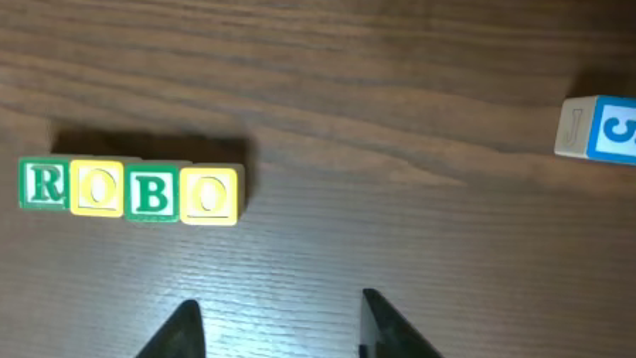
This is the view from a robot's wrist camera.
**Question:** Let me know the depth of the surface at 38,310.
Options: 131 mm | 272 mm | 30 mm | 63 mm
**Answer:** 272 mm

**Question:** What distance is the surface at 148,300 from the camera at?
Options: 157 mm | 90 mm | 272 mm | 472 mm
**Answer:** 272 mm

**Question:** Does the surface at 618,326 lie beyond 560 mm of the camera?
Options: Yes | No
**Answer:** No

**Question:** Check whether the distance from the camera to the surface at 57,88 is below 460 mm.
Options: No | Yes
**Answer:** Yes

